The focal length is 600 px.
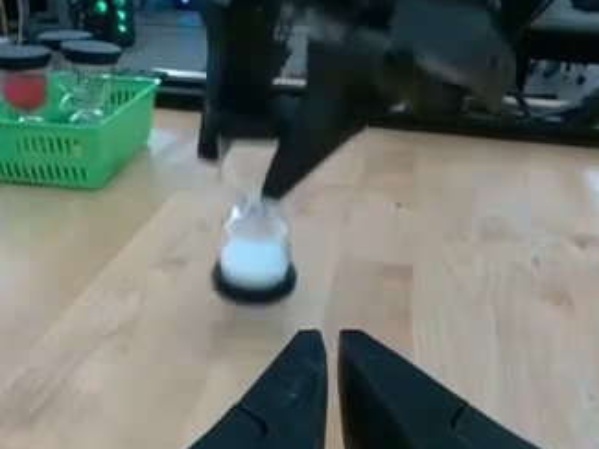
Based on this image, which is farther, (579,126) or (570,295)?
(579,126)

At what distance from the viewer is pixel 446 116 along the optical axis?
2.048ft

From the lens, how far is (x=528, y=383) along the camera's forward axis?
0.956ft

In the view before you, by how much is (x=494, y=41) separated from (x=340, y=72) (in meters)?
0.060

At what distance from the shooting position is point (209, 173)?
507 mm

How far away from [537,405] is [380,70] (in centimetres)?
16.8

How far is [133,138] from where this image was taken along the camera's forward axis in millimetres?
519

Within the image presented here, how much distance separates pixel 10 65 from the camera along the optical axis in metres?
0.439

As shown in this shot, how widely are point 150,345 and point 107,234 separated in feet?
0.427

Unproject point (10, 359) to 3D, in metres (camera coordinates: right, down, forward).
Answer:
(-0.143, 0.067, 0.285)

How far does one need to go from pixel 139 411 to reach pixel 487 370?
169mm

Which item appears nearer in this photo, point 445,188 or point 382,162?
point 445,188

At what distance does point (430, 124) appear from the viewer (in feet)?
2.070

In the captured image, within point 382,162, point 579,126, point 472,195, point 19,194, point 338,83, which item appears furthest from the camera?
point 579,126

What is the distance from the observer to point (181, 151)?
0.549 metres

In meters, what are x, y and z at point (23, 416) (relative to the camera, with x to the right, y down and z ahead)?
(-0.122, 0.085, 0.252)

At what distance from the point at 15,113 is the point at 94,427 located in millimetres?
301

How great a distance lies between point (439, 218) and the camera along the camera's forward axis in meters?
0.450

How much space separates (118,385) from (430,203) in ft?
0.945

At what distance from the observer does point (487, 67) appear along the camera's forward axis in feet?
0.728

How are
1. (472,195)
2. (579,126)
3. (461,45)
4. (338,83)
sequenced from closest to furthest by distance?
(461,45) < (338,83) < (472,195) < (579,126)

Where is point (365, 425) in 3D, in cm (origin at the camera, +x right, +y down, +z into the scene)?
(0.9, 2.9, 8.4)
